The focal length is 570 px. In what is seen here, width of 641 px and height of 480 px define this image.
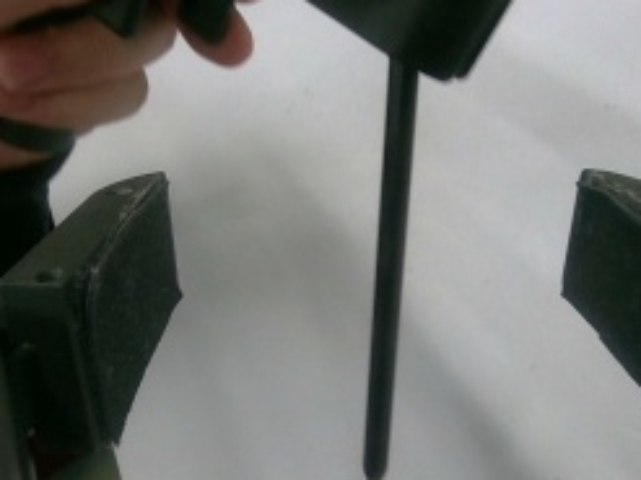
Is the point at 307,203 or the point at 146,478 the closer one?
the point at 146,478

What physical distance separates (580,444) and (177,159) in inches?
10.05

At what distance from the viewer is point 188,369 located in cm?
23.6

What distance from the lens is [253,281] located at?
0.824 ft

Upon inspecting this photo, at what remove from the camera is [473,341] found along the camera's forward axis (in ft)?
0.634

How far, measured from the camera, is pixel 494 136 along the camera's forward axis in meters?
0.247

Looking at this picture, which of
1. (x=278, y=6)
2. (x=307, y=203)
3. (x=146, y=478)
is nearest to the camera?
(x=146, y=478)

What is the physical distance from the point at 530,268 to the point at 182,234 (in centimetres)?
17.1

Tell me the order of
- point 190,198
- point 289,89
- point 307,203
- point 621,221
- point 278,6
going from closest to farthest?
point 621,221 → point 307,203 → point 190,198 → point 289,89 → point 278,6

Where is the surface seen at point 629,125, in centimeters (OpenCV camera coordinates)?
(12.4, -4.6, 22.2)

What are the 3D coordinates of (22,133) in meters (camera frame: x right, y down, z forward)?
(-0.087, -0.031, 0.165)

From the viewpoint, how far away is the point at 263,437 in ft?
0.669

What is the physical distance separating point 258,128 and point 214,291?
0.108 metres

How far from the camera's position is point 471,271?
21.1 cm

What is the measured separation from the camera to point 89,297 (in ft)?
0.237

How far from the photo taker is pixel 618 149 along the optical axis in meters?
0.217

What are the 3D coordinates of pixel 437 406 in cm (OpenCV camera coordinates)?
(3.8, 5.4, 18.5)

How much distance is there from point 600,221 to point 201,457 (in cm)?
16.9

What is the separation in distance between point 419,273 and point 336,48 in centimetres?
17.9

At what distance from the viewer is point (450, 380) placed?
0.189m

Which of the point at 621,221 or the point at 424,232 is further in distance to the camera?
the point at 424,232

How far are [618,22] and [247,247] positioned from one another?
205 millimetres

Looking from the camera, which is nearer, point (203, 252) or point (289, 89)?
point (203, 252)
